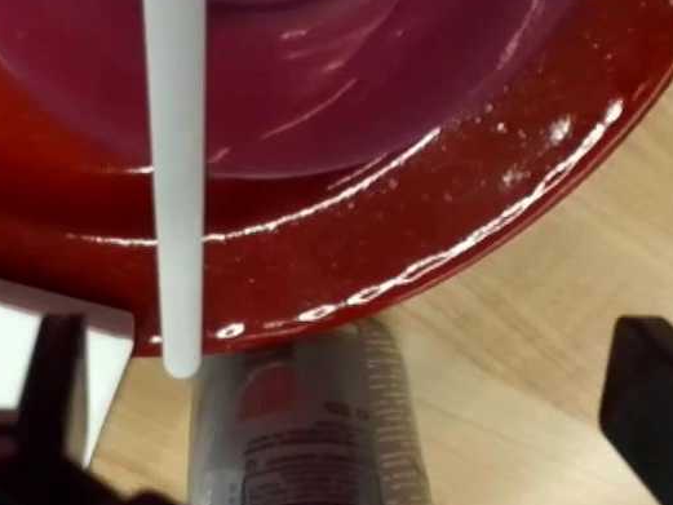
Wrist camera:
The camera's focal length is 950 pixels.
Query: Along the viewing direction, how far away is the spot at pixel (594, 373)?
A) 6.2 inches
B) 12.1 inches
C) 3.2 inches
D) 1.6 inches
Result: B
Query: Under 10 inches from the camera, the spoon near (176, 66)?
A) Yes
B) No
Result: A
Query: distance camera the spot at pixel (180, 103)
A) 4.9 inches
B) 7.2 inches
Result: B
